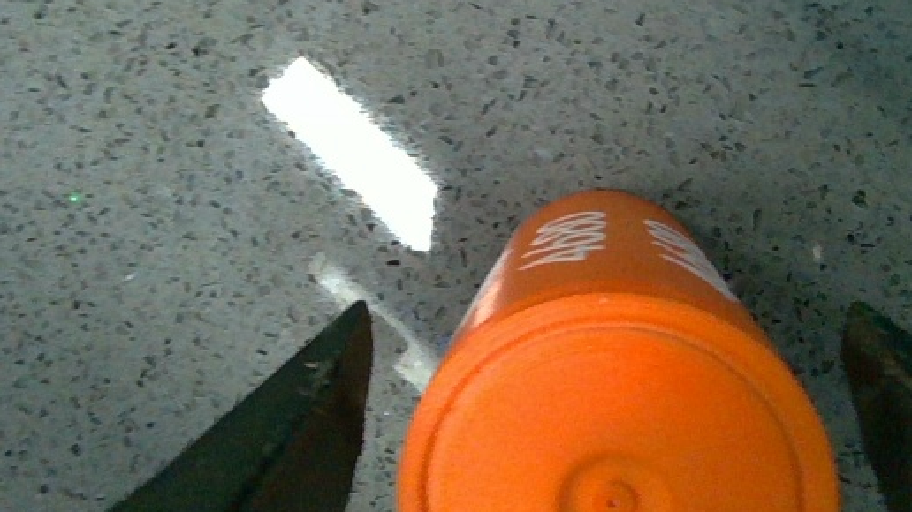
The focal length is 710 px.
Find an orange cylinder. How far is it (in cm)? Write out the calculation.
Position in the image: (615, 436)
Endpoints: (430, 383), (799, 383)
Apparent size = 799 - 430 = 369 px
Real size ~ 3.7 cm
Depth = focal length * real size / apparent size = 710 * 3.7 / 369 = 7.1 cm
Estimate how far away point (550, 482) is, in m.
0.07
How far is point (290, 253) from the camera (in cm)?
15.2
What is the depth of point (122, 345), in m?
0.16
